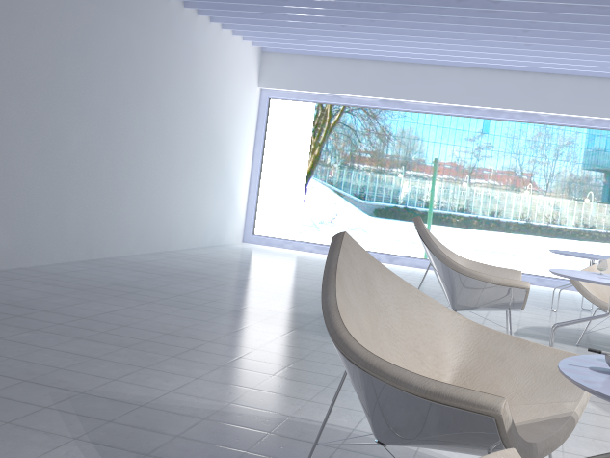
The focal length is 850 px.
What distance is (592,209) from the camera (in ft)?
37.7

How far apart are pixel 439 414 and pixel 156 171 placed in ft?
21.6

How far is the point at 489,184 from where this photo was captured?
11.8m

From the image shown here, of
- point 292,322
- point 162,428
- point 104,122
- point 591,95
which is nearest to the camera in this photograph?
point 162,428

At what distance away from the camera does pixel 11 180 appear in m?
6.04

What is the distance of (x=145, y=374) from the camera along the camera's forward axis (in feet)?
11.9

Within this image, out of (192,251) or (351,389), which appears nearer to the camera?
(351,389)

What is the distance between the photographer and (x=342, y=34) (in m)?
9.05

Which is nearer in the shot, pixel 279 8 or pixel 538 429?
pixel 538 429

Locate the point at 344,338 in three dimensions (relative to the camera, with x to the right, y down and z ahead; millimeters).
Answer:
(100, 280, 2195)

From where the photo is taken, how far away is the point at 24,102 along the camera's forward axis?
606 cm

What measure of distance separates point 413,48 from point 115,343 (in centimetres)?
636

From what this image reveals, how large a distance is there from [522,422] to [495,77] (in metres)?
8.09

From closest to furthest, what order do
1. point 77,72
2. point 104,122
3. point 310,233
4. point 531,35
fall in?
point 77,72 < point 104,122 < point 531,35 < point 310,233

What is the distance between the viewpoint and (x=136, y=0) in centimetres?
744

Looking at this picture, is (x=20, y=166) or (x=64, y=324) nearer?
(x=64, y=324)

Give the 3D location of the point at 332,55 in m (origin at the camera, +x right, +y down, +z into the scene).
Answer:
(0.34, -2.14, 10.51)

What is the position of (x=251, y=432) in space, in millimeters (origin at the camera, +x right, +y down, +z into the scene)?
(-187, 713, 3016)

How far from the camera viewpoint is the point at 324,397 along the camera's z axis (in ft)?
11.9

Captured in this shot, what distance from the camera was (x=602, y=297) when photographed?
619cm

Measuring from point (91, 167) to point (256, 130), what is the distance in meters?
4.12

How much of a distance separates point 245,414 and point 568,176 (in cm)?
923

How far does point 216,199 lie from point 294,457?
7.30m
